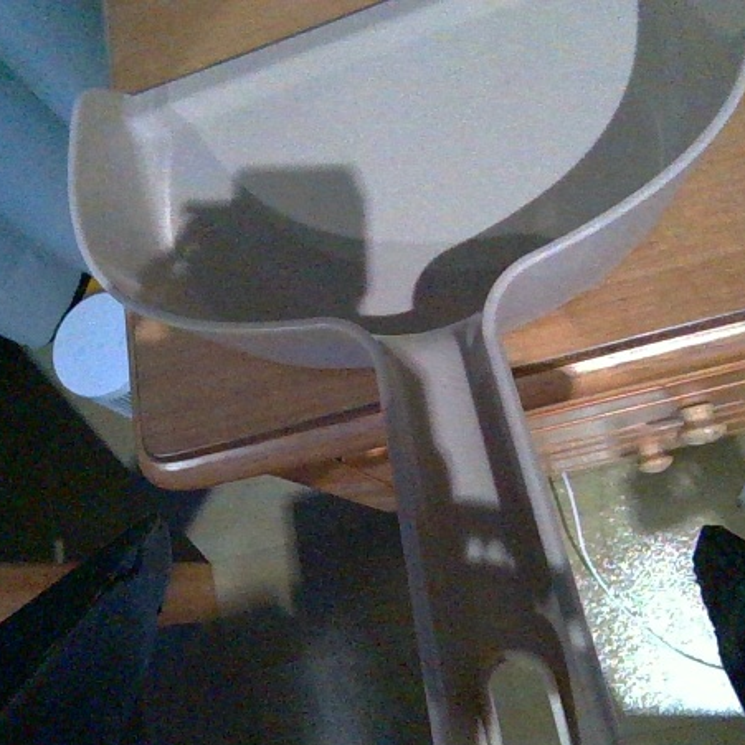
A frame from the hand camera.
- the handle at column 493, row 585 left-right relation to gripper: right
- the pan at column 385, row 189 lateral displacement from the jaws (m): left 0.004
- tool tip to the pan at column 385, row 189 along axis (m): 0.177
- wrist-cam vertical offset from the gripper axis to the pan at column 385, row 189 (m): up 0.016
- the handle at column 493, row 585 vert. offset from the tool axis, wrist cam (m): down 0.029
